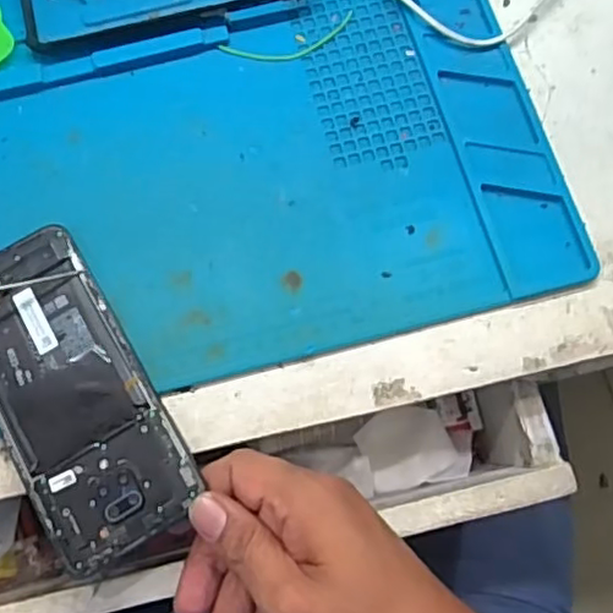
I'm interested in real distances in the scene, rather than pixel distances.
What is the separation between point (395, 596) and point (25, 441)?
184 mm

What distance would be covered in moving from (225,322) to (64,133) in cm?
14.4

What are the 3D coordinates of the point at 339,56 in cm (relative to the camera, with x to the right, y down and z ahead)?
(1.9, -14.6, 39.7)

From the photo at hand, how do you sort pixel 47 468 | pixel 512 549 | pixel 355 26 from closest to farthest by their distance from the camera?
pixel 47 468, pixel 355 26, pixel 512 549

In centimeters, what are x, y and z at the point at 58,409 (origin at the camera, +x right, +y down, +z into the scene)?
(-12.3, 5.0, 33.7)

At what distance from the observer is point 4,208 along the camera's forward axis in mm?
371

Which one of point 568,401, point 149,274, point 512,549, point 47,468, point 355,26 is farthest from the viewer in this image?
point 568,401

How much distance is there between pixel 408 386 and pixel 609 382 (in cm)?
87.1

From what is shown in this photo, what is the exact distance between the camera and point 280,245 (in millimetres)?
372

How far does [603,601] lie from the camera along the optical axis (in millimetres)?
1092

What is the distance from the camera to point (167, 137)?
38.3 centimetres

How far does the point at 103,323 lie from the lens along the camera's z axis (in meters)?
0.348

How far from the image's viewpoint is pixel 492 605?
512 mm

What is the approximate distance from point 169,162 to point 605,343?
25.0 centimetres

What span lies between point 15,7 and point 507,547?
1.601ft

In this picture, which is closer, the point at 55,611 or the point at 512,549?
the point at 55,611

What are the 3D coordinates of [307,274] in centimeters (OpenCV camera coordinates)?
(0.0, -1.7, 36.9)

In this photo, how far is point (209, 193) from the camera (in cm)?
37.8

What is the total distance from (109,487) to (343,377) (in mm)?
127

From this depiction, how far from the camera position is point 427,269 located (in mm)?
376

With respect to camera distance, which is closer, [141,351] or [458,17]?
[141,351]

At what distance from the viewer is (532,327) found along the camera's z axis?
1.240ft
